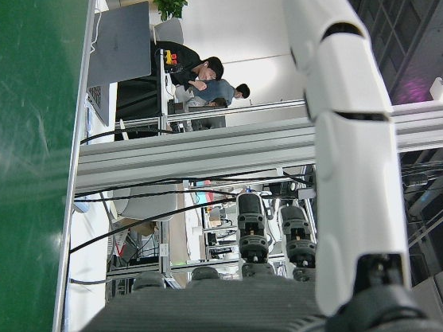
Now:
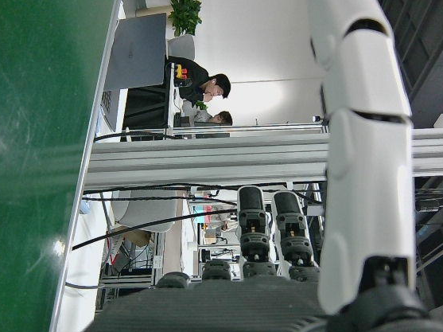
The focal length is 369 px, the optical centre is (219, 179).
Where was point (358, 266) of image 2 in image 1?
moved
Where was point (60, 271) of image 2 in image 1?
[58, 274]
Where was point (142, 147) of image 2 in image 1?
[133, 142]
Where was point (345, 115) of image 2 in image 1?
moved
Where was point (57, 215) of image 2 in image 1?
[52, 219]
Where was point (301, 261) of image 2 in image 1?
moved
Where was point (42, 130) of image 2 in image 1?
[28, 140]
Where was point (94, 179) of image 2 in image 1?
[89, 177]
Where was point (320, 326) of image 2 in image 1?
on the gripper
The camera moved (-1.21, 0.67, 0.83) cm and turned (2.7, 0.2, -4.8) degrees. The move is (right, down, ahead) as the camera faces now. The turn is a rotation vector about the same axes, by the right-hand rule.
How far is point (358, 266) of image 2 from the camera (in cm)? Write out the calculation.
Match in image 1: it moved, so can't triangulate
Depth by eye ≈ 9.0 cm
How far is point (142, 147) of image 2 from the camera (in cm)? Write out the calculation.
Match in image 1: (133, 142)
Lens distortion: small
Corrected for the turn = (133, 142) rotated by (-2.7, -0.2, 4.8) degrees = (135, 152)
Shift in x = 135 - 142 = -7 px, too small to triangulate
Depth by eye ≈ 51.5 cm
